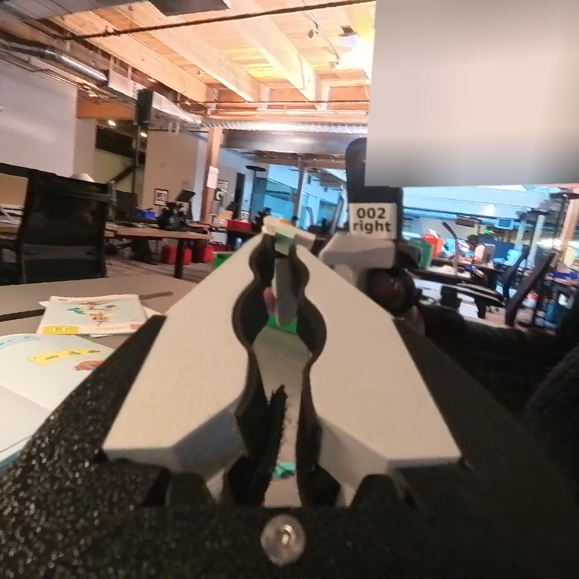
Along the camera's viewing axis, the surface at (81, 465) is 2.4 in out.
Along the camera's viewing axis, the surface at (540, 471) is 2.5 in out.
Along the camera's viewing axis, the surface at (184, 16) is 172.7 in out.
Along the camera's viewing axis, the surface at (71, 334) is 17.1 in out.
